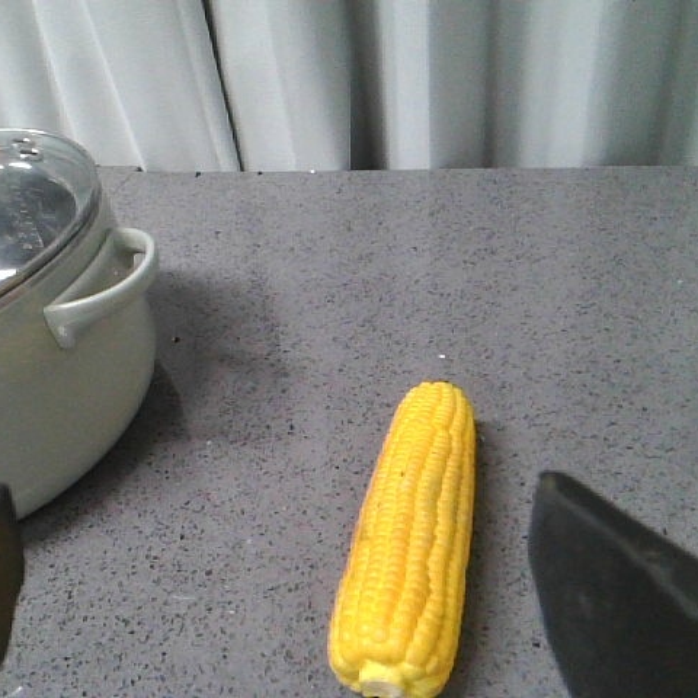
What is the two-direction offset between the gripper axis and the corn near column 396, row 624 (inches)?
right 1.8 in, down 4.7 in
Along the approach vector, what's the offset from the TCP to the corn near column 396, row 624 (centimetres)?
10.7 cm
